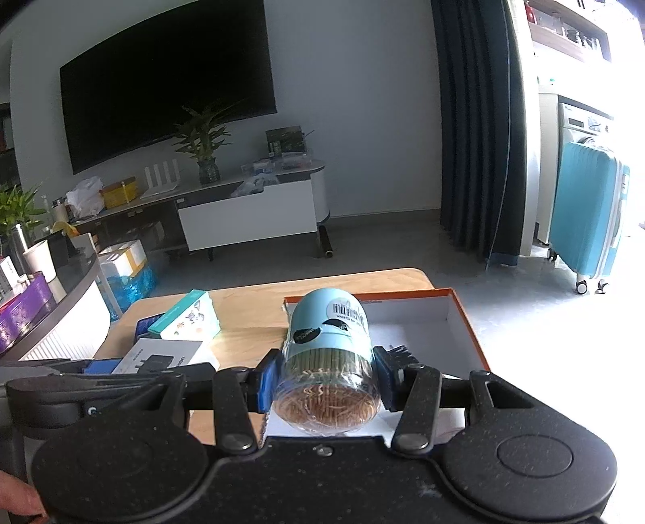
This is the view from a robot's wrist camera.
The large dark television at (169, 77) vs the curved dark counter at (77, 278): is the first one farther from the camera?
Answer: Yes
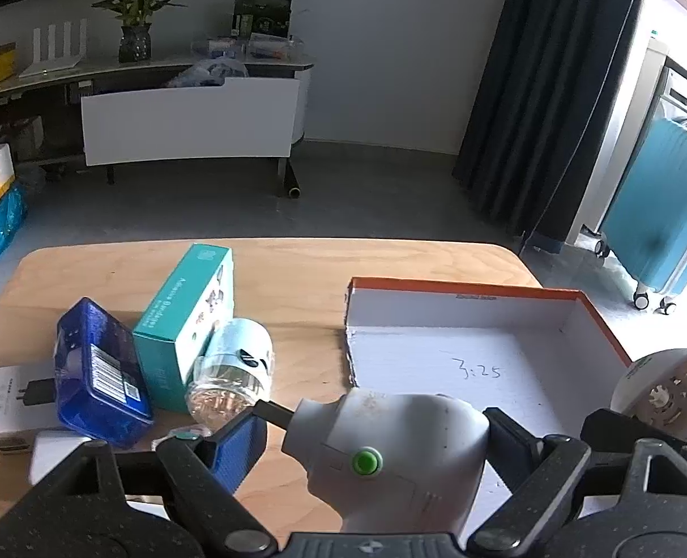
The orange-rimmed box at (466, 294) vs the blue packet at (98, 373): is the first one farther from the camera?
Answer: Yes
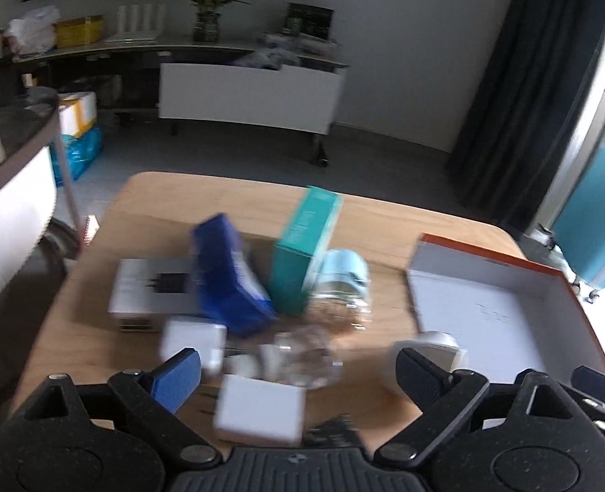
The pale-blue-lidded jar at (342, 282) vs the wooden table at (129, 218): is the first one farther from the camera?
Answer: No
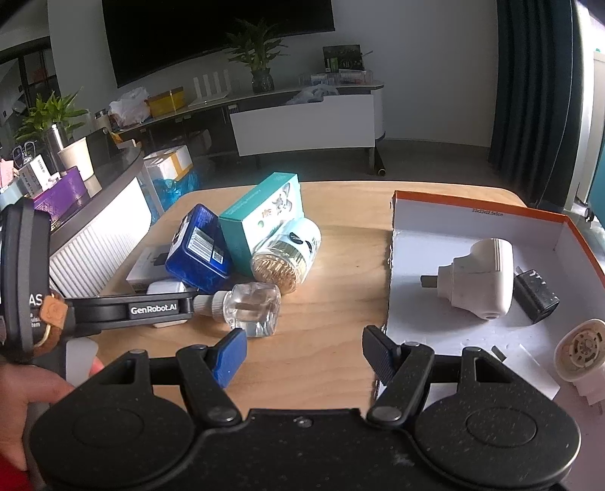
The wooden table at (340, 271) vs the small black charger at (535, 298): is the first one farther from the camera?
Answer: Yes
